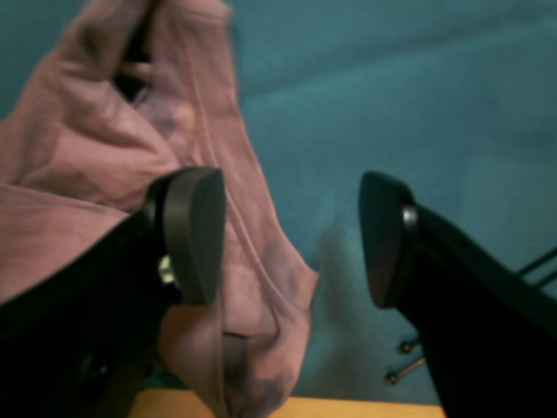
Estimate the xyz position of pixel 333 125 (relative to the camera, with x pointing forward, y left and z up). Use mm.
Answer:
(146, -25, 39)

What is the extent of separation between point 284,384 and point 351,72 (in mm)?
152

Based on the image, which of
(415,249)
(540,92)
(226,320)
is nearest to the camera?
(415,249)

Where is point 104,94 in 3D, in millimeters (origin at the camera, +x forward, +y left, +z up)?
(153, 82, 54)

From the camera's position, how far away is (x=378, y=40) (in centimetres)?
13.7

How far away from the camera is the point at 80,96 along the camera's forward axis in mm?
152

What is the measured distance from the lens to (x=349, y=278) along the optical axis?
151 millimetres

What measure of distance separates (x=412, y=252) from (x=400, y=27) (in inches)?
4.17

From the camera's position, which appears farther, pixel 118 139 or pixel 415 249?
pixel 118 139

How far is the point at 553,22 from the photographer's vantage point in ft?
0.38

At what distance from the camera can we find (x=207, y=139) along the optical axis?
0.544ft

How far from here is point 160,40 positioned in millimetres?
160

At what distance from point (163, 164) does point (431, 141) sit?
0.13 meters

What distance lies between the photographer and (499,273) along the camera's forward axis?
0.206ft

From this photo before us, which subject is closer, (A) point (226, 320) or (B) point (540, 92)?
(B) point (540, 92)

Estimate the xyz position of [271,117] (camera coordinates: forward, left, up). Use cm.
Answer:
(15.6, 0.3, 4.5)

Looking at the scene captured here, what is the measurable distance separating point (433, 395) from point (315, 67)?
16.1cm

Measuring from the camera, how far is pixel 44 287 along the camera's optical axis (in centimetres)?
6.2

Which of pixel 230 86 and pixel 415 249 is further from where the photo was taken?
pixel 230 86

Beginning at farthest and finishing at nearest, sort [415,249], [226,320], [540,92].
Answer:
[226,320]
[540,92]
[415,249]

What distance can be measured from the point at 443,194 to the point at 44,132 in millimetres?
209

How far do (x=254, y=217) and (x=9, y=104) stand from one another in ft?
0.62

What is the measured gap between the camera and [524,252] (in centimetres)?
12.6
